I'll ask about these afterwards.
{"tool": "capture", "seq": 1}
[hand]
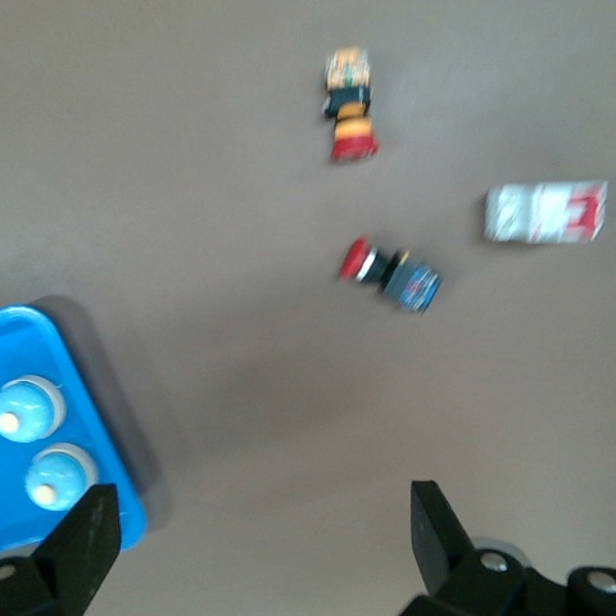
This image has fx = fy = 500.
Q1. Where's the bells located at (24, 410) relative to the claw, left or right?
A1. Left

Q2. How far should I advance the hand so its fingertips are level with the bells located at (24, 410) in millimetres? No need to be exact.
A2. 290mm

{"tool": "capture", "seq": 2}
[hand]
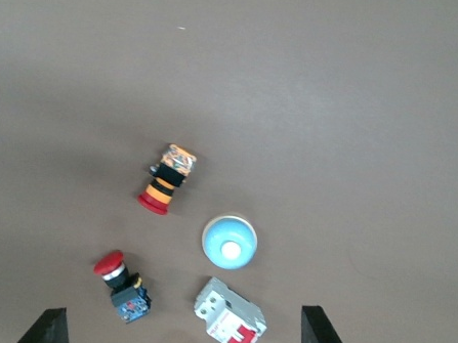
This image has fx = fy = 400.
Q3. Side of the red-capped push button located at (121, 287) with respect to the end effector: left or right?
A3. Left

